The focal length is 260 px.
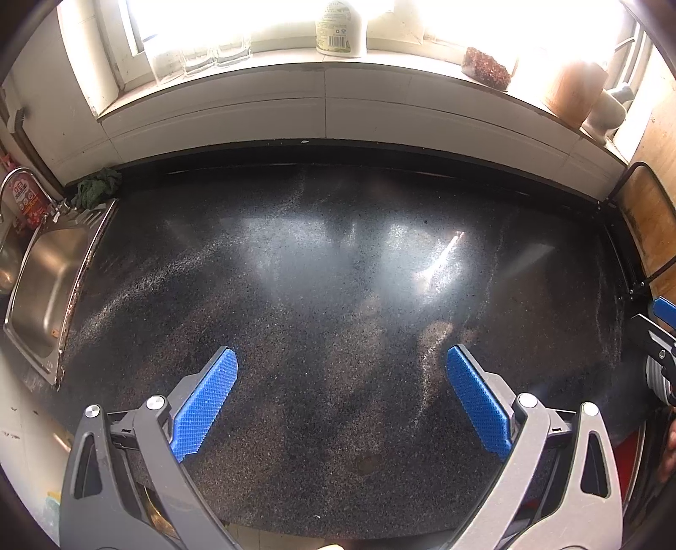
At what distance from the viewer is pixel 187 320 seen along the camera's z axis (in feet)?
0.909

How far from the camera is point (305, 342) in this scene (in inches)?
10.66

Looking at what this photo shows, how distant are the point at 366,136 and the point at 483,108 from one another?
19.2 cm

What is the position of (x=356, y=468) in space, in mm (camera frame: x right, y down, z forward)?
(17, 196, 209)

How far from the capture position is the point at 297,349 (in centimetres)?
26.7

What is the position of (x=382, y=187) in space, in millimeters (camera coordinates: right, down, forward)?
(66, -131, 376)

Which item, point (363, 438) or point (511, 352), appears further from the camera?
point (511, 352)

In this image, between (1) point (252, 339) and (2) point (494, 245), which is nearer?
(1) point (252, 339)

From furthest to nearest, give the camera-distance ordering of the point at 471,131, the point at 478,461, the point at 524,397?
the point at 471,131 > the point at 478,461 > the point at 524,397

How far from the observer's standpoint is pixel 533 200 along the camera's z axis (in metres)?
0.387

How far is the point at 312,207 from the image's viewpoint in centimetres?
35.5

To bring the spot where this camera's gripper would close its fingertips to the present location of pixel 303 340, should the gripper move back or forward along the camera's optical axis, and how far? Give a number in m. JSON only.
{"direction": "forward", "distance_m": 0.141}

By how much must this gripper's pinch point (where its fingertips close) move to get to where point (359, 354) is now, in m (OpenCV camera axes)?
(0.021, 0.050, 0.135)

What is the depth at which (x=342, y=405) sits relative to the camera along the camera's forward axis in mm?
241

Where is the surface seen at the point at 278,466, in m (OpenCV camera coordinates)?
(-0.063, 0.198, 0.207)

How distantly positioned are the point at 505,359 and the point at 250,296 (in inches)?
12.58

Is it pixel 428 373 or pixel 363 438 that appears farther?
pixel 428 373

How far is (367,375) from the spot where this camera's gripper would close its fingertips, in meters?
0.147

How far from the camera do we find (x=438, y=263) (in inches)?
12.49

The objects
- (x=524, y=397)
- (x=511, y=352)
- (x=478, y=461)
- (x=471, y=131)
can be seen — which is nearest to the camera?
(x=524, y=397)

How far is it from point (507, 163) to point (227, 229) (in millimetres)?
477

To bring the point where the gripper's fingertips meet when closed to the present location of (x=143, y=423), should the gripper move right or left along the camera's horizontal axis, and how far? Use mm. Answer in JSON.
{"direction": "left", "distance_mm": 59}

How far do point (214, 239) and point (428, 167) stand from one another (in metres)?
0.349

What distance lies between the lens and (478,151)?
35.5cm

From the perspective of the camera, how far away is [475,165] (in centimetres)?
36.5

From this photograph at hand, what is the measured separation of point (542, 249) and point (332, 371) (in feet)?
1.251

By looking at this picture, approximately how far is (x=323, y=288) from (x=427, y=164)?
0.266 meters
